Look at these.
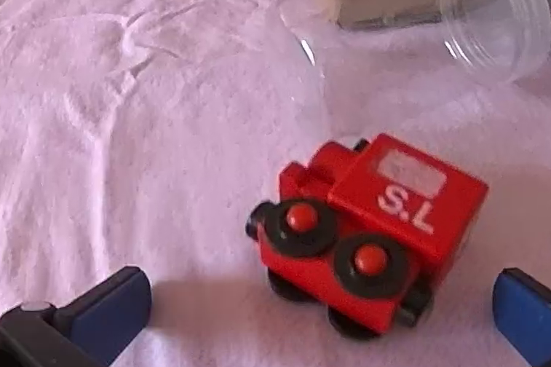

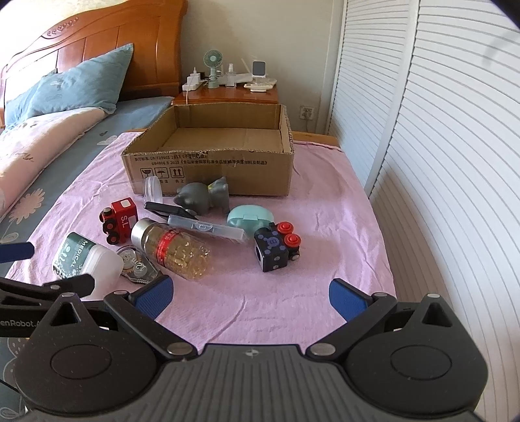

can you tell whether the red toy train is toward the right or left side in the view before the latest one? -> right
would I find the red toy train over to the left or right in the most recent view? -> left
